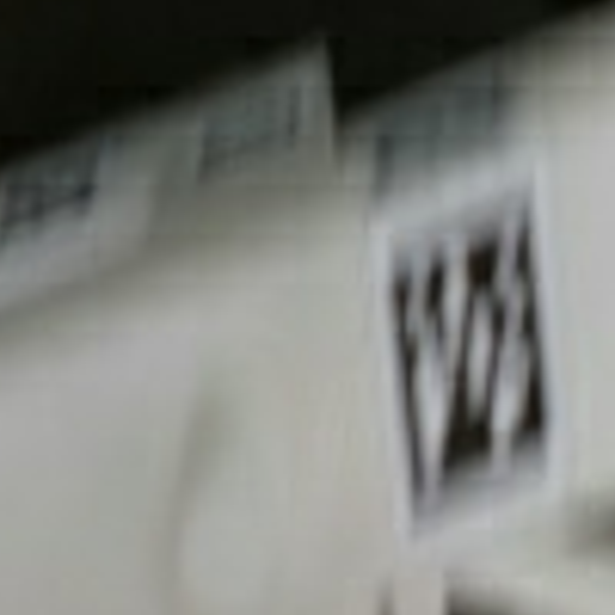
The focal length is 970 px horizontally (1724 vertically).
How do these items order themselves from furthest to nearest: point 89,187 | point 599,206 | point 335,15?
point 335,15
point 89,187
point 599,206

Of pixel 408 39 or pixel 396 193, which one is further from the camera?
pixel 408 39

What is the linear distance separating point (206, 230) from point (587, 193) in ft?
0.179

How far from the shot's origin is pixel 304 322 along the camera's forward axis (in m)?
0.133

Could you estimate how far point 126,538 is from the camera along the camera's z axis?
0.137 m

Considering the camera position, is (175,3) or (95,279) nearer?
(95,279)

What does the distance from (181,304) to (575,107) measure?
0.183 ft

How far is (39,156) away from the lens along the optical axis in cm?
23.1

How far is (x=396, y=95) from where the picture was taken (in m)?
0.227

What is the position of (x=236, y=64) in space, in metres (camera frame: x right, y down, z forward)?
(-0.016, -0.032, 0.227)

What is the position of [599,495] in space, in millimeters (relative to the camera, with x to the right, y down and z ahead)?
(42, 15, 136)

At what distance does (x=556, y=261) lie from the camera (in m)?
0.131

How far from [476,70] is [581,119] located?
96 millimetres

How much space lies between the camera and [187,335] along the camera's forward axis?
13.3cm

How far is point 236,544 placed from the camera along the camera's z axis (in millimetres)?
133

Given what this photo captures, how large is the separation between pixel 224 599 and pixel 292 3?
0.110m

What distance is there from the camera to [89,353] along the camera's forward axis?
134 millimetres

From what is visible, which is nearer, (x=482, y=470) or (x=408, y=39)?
(x=482, y=470)

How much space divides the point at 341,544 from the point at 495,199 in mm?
35

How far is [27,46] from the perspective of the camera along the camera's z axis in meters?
0.228

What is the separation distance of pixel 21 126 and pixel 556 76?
13.9 cm

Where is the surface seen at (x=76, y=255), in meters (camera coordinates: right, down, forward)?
(-0.036, -0.005, 0.158)

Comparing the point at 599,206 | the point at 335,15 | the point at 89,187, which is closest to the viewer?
the point at 599,206
